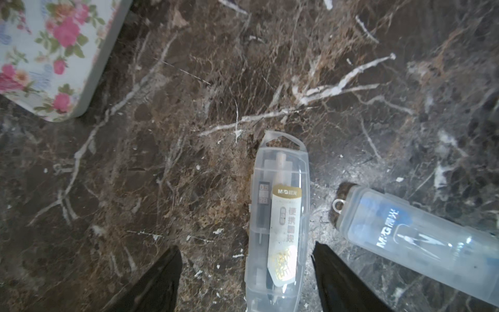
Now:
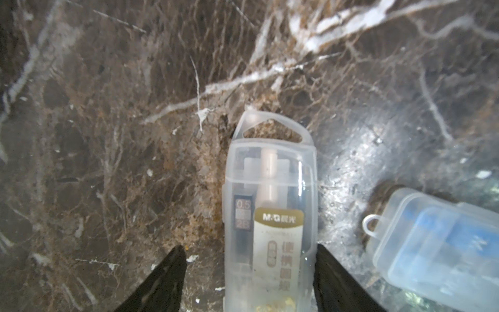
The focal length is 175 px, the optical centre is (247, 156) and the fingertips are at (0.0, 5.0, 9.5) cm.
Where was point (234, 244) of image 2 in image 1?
[256, 213]
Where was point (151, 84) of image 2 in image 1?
[208, 112]
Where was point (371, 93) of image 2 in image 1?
[335, 129]
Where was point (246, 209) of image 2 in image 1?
[266, 190]
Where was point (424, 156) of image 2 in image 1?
[367, 167]
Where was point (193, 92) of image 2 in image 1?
[234, 119]
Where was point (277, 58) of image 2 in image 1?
[284, 106]
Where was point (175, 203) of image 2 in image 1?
[212, 189]
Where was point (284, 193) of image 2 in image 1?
[289, 177]
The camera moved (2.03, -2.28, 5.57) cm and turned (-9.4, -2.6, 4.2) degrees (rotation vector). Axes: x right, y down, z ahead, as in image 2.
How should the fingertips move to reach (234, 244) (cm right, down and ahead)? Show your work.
Same point in image 1: (256, 213)
Lens distortion: small
Without the rotation = (256, 213) rotated by (9.4, 2.6, -4.2) degrees = (266, 182)
Disparity in y = 182 - 244 = -62 px
Pixels from centre = 182 - 156 = 26 px
Depth = (focal length * move down - pixels from centre * move ahead) / disparity = (175 * (-2.28) - 26 * 5.57) / (-62) = (-399 - 144.82) / (-62) = -543.82 / (-62) = 8.8 cm
Right of the camera ≈ -0.7 cm
Down from the camera ≈ 4.2 cm
Offset = (right, down, depth) - fingertips = (-0.7, 4.2, 8.8) - (0.0, 5.0, 9.5) = (-0.7, -0.8, -0.7) cm
Between the fingers? maybe
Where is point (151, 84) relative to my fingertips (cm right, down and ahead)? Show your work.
Same point in image 1: (208, 112)
Lens distortion: small
Without the rotation = (208, 112) rotated by (9.4, 2.6, -4.2) degrees = (210, 83)
Disparity in x = 210 - 151 = 59 px
Pixels from centre = 210 - 247 = -37 px
Depth = (focal length * move right - pixels from centre * move ahead) / disparity = (175 * 2.03 - (-37) * 5.57) / 59 = (355.25 - (-206.09)) / 59 = 561.34 / 59 = 9.5 cm
Right of the camera ≈ -5.2 cm
Down from the camera ≈ -3.7 cm
Offset = (right, down, depth) - fingertips = (-5.2, -3.7, 9.5) - (0.0, 5.0, 9.5) = (-5.2, -8.7, 0.0) cm
Between the fingers? no
